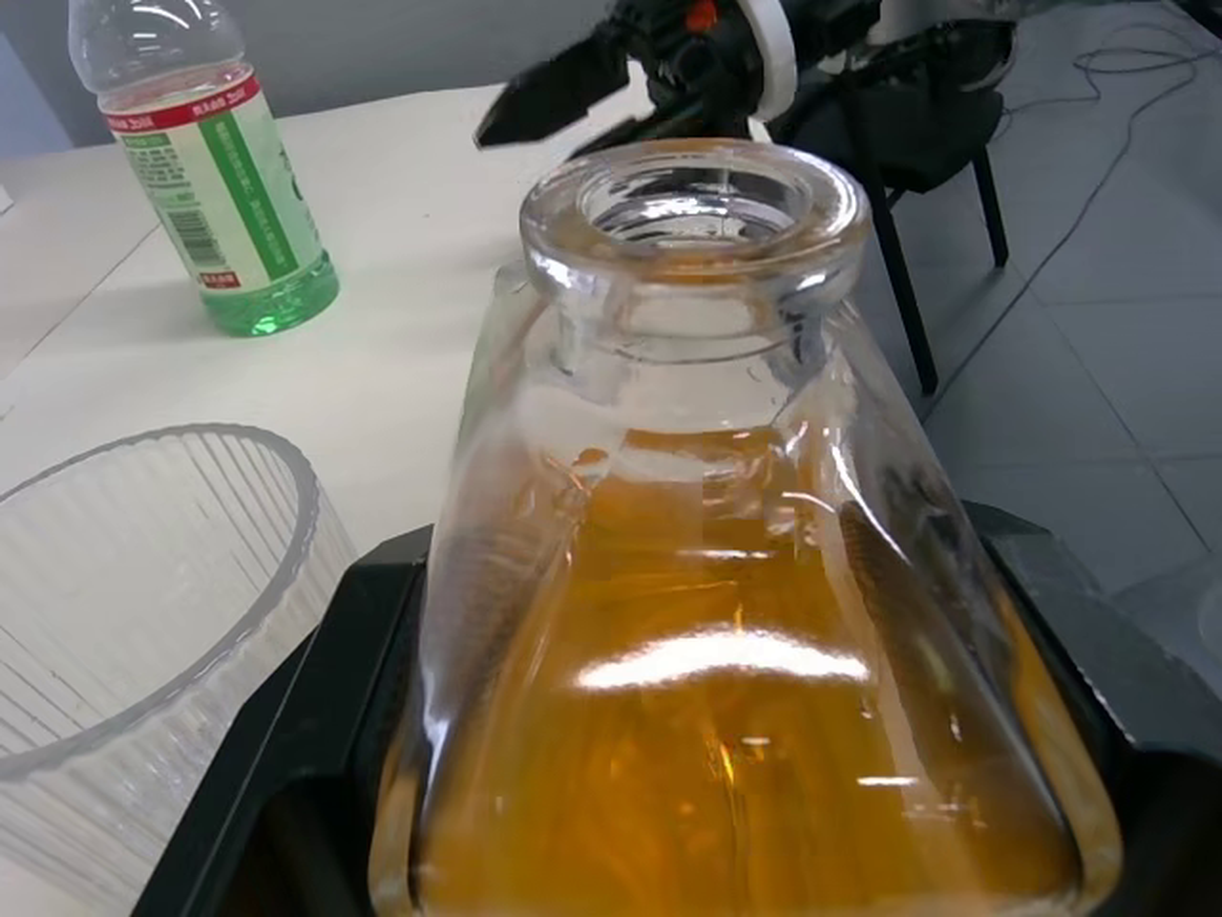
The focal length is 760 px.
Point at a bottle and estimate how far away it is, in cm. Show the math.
Pixel: (167, 75)
Edges: (139, 180), (275, 125)
Size in pixels = sqrt((275 - 139)^2 + (180 - 125)^2) = 147 px
True size ≈ 6.1 cm
Distance from the camera = focal length * true size / size in pixels = 760 * 6.1 / 147 = 31.5 cm
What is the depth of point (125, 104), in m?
0.295
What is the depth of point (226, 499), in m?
0.149
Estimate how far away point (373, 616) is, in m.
0.071
